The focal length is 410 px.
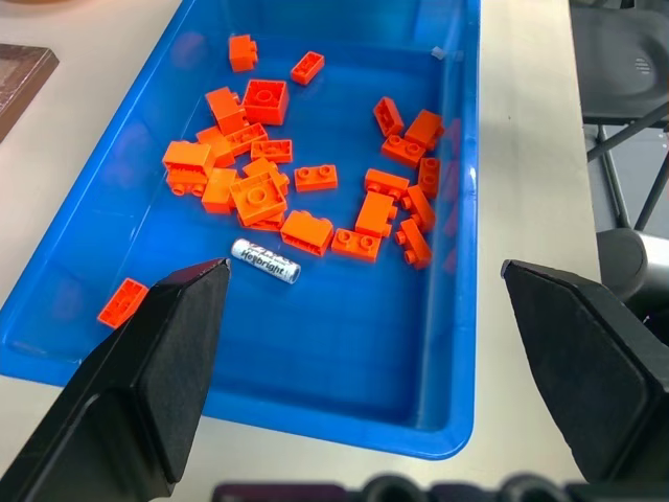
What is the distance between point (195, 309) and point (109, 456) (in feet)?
0.093

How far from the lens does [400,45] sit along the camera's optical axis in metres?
0.360

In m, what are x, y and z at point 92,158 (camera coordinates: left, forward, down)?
(0.139, 0.237, -0.055)

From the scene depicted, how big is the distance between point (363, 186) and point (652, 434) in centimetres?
24.5

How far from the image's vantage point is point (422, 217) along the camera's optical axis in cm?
26.7

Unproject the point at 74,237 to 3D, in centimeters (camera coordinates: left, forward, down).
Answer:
(14.1, 22.3, -0.9)

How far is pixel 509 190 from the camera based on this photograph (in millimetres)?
299

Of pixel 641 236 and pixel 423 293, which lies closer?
pixel 423 293

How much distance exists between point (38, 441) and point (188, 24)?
32.7 centimetres

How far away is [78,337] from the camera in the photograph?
9.12 inches

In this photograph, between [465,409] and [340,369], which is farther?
[340,369]

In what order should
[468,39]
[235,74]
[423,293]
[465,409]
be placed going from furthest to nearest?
1. [235,74]
2. [468,39]
3. [423,293]
4. [465,409]

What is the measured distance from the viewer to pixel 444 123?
0.985 feet

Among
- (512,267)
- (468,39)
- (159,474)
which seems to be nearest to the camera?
(159,474)

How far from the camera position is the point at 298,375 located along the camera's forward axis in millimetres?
234

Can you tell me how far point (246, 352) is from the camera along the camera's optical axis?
0.241 metres

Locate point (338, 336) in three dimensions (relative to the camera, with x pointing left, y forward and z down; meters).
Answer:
(-0.002, 0.245, 0.049)

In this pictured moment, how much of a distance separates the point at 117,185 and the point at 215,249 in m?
0.070

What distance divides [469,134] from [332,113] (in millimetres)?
122

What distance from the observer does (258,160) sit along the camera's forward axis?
287 mm

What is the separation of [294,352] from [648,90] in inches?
39.59

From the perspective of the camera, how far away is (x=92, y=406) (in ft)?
0.184

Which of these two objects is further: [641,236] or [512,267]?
[641,236]
